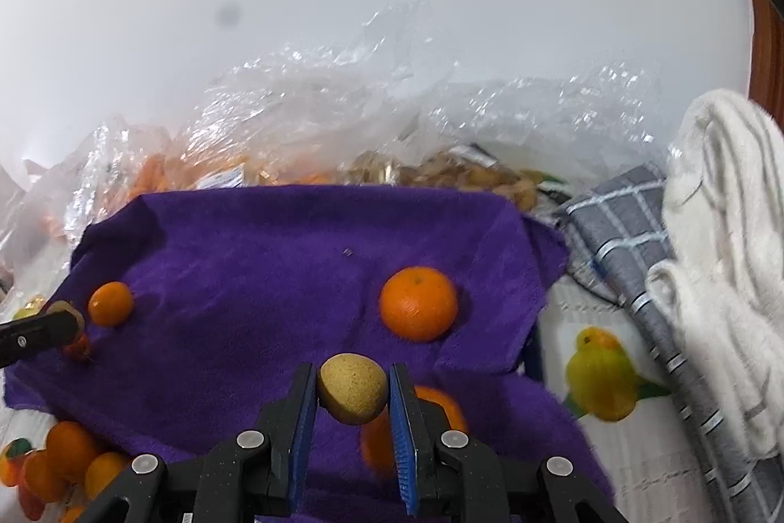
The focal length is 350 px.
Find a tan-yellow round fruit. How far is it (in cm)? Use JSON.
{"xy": [352, 389], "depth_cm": 10.7}
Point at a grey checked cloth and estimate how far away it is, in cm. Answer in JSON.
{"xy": [640, 269], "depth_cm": 16.0}
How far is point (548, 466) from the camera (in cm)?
6.3
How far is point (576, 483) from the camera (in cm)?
5.5
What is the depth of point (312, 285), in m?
0.223
